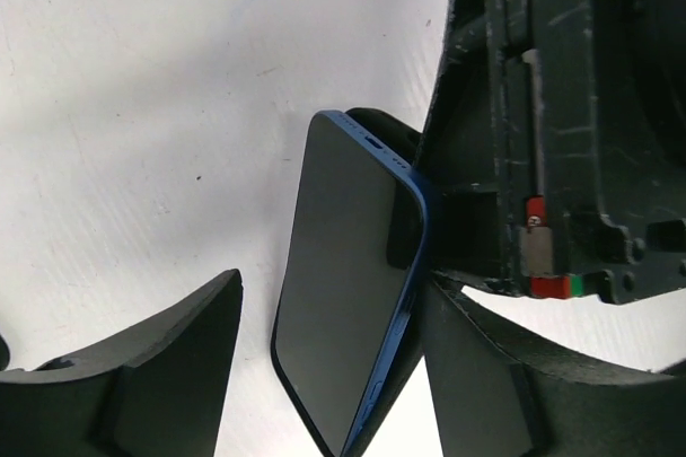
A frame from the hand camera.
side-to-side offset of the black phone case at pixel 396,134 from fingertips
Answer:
Best guess: 2.3 cm to the right.
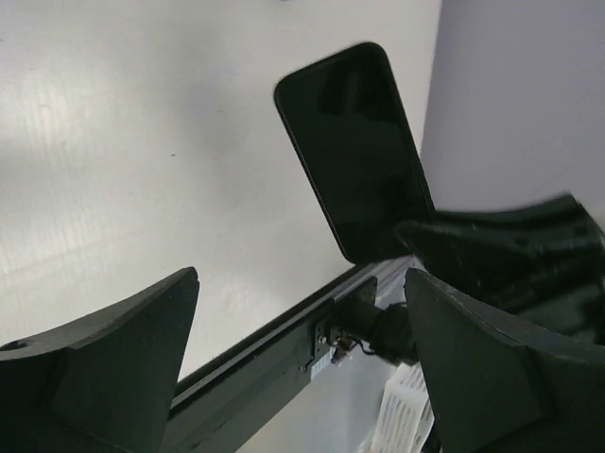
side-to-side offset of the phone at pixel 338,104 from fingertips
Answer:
Best guess: 2.2 cm to the right.
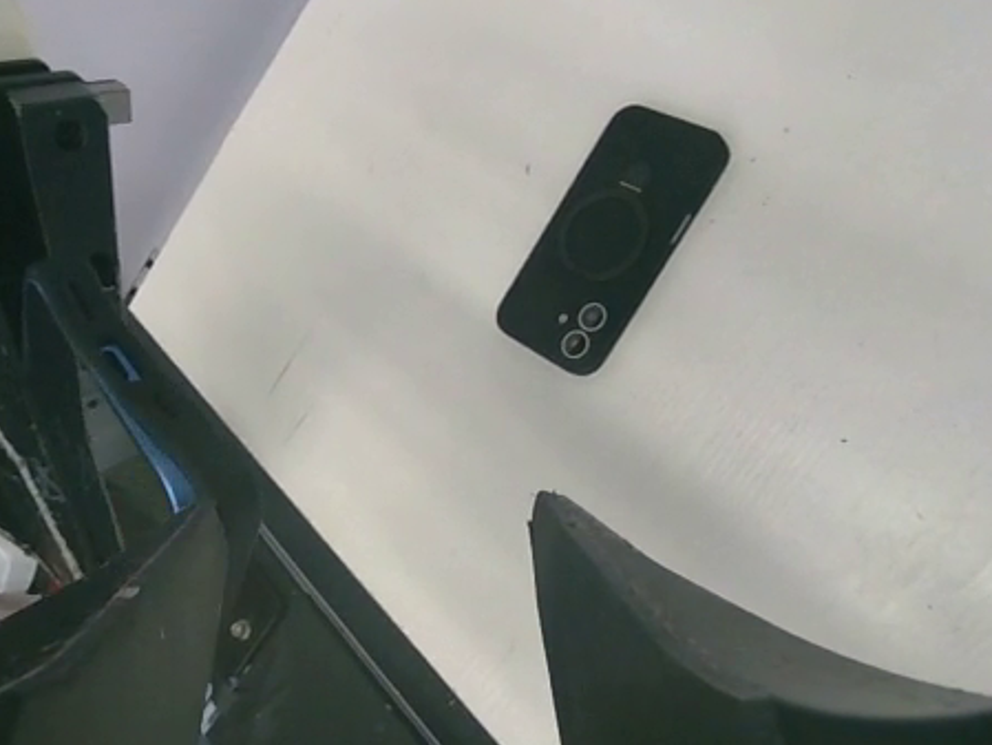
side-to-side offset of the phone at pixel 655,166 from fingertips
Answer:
Best guess: 14.9 cm to the right.
